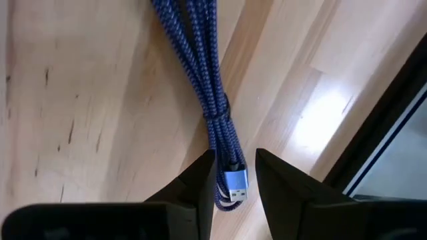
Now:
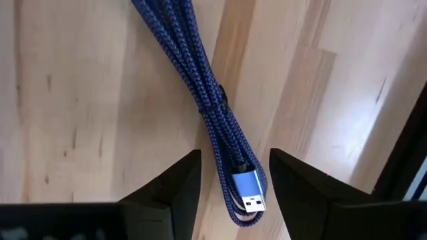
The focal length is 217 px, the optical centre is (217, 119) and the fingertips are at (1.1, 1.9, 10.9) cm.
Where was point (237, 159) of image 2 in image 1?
[231, 160]
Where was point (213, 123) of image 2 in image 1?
[215, 129]
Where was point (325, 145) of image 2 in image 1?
[298, 145]
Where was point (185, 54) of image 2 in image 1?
[202, 67]
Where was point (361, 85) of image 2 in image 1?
[334, 99]
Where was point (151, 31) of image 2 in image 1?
[170, 38]
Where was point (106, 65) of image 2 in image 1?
[113, 65]
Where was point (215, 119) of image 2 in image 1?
[218, 126]
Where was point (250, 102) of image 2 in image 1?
[246, 106]
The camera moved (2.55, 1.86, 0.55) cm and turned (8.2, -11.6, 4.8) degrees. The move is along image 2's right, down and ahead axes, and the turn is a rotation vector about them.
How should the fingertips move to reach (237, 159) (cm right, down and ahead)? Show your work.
Same point in image 1: (231, 160)
Lens distortion: small
With the camera's turn undone = (231, 160) rotated by (-8.2, 11.6, -4.8) degrees = (283, 192)
Disparity in x = 283 - 237 = 46 px
Pixels from centre = 283 - 217 = 66 px
Depth = (focal length * move right - pixels from centre * move ahead) / disparity = (217 * 2.55 - 66 * 0.55) / 46 = (553.35 - 36.3) / 46 = 517.05 / 46 = 11.2 cm
Right of the camera = (x - centre x) * depth / focal length = (237 - 217) * 11.2 / 217 = 1.0 cm
Down from the camera = (y - centre y) * depth / focal length = (159 - 119) * 11.2 / 217 = 2.1 cm
Offset = (right, down, depth) - fingertips = (1.0, 2.1, 11.2) - (1.1, 1.9, 10.9) = (-0.1, 0.2, 0.3) cm
Is that point where the fingertips would close? yes
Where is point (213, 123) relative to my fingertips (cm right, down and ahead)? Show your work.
Same point in image 1: (215, 129)
Lens distortion: small
With the camera's turn undone = (215, 129) rotated by (-8.2, 11.6, -4.8) degrees = (262, 159)
Disparity in x = 262 - 213 = 49 px
Pixels from centre = 262 - 217 = 45 px
Depth = (focal length * move right - pixels from centre * move ahead) / disparity = (217 * 2.55 - 45 * 0.55) / 49 = (553.35 - 24.75) / 49 = 528.6 / 49 = 10.8 cm
Right of the camera = (x - centre x) * depth / focal length = (213 - 217) * 10.8 / 217 = -0.2 cm
Down from the camera = (y - centre y) * depth / focal length = (123 - 119) * 10.8 / 217 = 0.2 cm
Offset = (right, down, depth) - fingertips = (-0.2, 0.2, 10.8) - (1.1, 1.9, 10.9) = (-1.3, -1.7, -0.1) cm
Is that point where the fingertips would close? maybe
